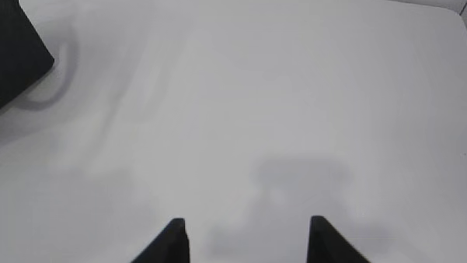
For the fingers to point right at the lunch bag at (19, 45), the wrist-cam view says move up.
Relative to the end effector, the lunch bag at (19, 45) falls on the left.
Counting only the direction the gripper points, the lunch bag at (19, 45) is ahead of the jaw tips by 14.5 inches.
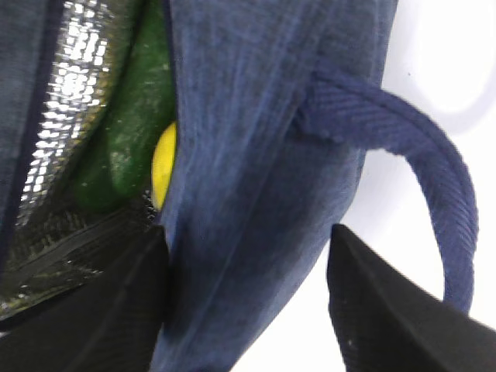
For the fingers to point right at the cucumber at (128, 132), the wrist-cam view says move up.
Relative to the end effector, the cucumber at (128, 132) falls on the left.
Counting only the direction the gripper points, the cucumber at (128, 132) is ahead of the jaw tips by 2.8 inches.
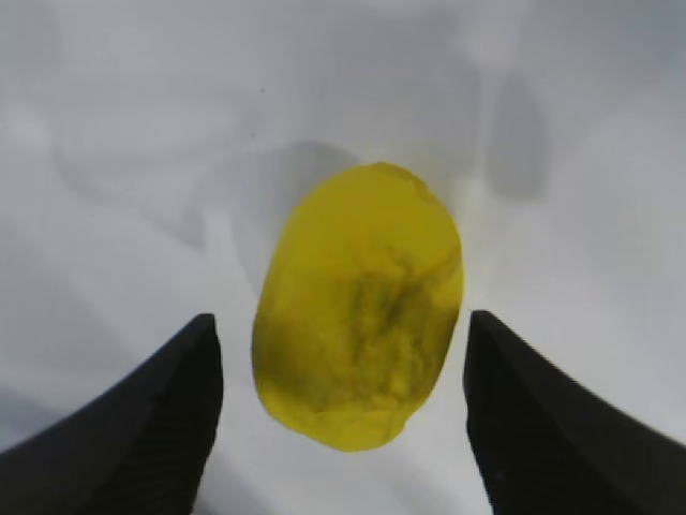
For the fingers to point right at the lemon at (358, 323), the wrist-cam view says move up.
